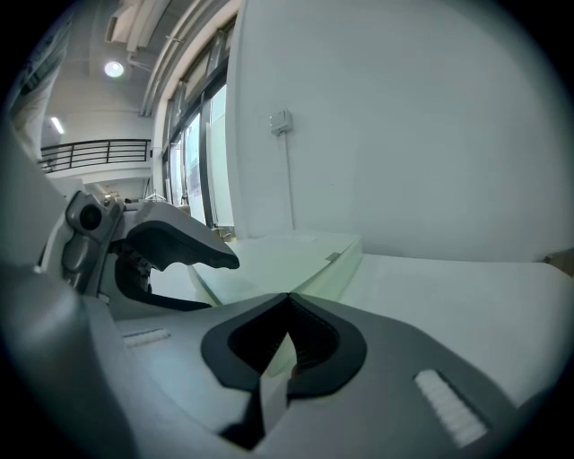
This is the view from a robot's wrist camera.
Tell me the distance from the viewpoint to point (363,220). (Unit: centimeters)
39.9 centimeters
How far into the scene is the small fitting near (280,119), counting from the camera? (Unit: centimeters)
44.9 centimeters
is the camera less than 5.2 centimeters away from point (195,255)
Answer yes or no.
No
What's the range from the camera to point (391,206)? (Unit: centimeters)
34.6 centimeters
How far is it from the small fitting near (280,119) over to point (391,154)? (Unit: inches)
16.4 inches
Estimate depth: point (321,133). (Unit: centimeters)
41.5 centimeters
